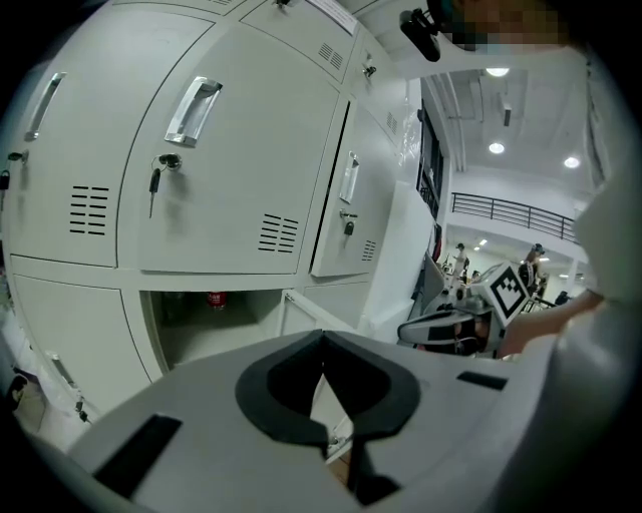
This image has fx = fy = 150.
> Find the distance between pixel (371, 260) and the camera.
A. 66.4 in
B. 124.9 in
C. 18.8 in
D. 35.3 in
C
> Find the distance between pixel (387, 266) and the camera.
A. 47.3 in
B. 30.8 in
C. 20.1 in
C
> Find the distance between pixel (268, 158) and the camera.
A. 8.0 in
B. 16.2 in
A
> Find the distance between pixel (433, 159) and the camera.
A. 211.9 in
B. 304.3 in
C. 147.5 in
C
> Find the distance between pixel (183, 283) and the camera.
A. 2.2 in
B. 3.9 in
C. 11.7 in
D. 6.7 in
D
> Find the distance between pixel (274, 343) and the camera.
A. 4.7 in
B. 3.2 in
B
